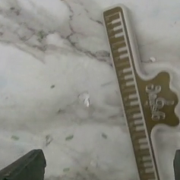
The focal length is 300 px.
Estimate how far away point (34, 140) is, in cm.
24.2
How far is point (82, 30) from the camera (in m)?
0.230
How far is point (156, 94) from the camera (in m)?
0.214
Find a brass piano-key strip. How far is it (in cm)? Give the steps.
Location: (141, 102)
Opposite edges: (123, 105), (175, 93)
Size in the image = sqrt((175 - 123)^2 + (105 - 93)^2) = 53 px
Real size ≈ 4.1 cm
Distance = focal length * real size / size in the image = 300 * 4.1 / 53 = 23.2 cm
